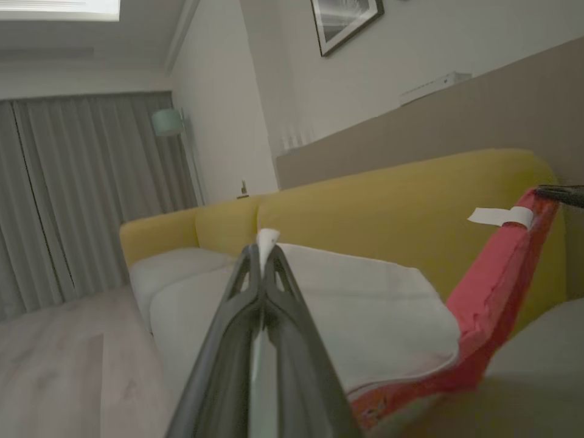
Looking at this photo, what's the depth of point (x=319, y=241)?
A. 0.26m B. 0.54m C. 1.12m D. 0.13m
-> C. 1.12m
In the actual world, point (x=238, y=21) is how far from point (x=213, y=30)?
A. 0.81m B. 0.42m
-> B. 0.42m
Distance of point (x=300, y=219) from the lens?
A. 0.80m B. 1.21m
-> B. 1.21m
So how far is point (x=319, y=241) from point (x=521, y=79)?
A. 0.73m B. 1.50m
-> A. 0.73m
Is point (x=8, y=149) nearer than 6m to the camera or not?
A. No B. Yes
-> B. Yes
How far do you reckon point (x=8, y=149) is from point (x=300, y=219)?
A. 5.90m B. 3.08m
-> B. 3.08m
